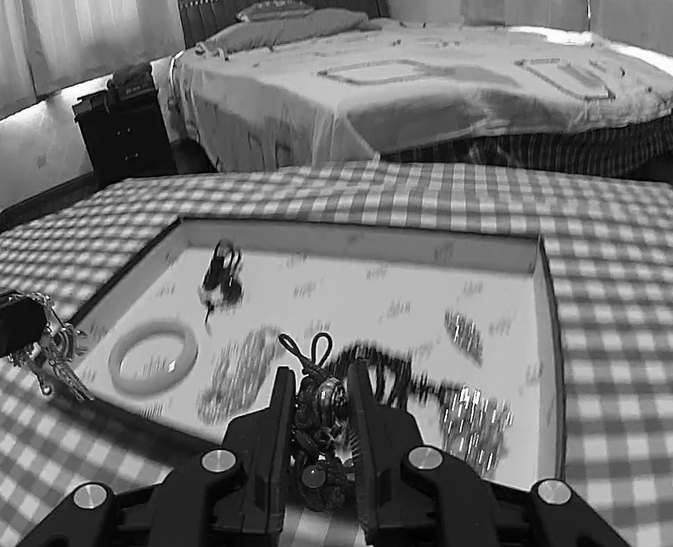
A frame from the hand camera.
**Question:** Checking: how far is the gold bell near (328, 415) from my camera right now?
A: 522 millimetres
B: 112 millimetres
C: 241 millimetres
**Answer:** B: 112 millimetres

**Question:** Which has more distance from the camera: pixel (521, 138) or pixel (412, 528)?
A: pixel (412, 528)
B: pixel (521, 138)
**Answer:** B: pixel (521, 138)

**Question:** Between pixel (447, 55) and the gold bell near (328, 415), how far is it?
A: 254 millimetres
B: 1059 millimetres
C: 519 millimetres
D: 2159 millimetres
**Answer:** B: 1059 millimetres

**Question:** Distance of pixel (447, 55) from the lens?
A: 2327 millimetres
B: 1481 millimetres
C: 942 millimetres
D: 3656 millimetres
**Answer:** C: 942 millimetres

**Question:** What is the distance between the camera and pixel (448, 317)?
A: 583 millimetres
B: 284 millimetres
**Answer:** B: 284 millimetres

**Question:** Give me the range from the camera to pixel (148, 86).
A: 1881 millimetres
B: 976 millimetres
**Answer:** A: 1881 millimetres

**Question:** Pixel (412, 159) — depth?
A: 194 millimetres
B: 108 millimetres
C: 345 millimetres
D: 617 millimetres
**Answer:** D: 617 millimetres

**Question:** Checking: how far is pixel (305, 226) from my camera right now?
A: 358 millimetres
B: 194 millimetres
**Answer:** A: 358 millimetres

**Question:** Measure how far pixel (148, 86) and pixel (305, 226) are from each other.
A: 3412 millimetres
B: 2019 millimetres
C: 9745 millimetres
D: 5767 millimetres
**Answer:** B: 2019 millimetres

